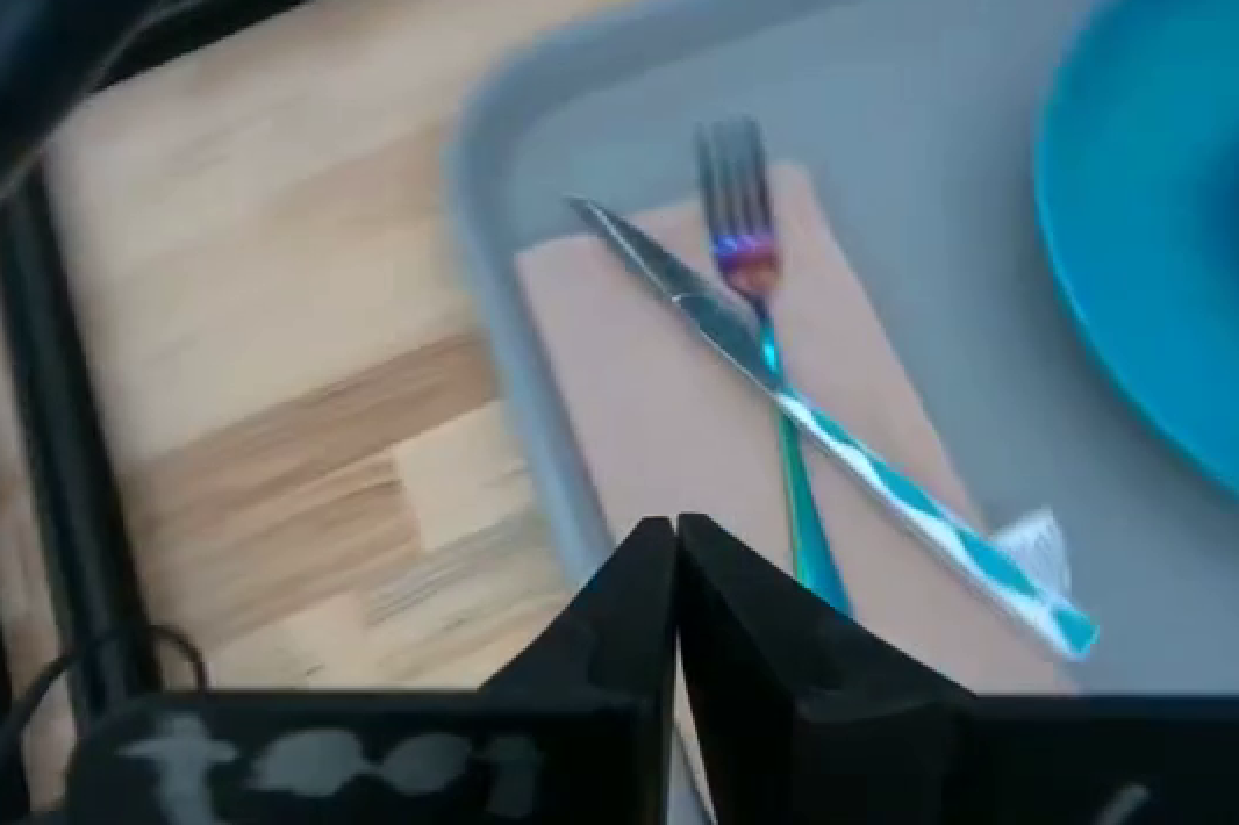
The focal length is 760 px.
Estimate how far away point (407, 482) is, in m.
0.281
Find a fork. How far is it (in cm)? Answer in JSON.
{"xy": [728, 142], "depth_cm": 31.1}
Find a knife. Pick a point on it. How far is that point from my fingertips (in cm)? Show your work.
Where the fingertips would meet: pixel (682, 550), depth ≈ 11.0 cm
Knife: pixel (1037, 607), depth ≈ 24.2 cm
Forward = object depth - fingertip depth = 24.2 - 11.0 = 13.2 cm
Right of the fingertips ≈ 12.8 cm
Down from the fingertips ≈ 4.2 cm
Straight-line distance = √(forward² + right² + down²) = √(13.2² + 12.8² + 4.2²) = 18.9 cm
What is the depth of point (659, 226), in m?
0.301
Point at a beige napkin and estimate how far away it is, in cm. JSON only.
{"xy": [670, 419], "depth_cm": 27.3}
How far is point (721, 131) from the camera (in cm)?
31.3
